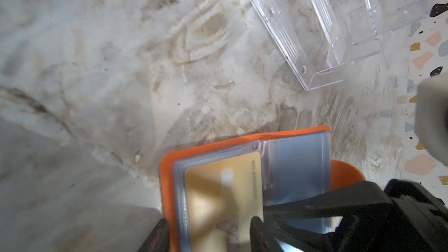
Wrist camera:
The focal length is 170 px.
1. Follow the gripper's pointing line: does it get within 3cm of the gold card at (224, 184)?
Yes.
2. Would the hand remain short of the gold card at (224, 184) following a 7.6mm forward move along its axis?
Yes.
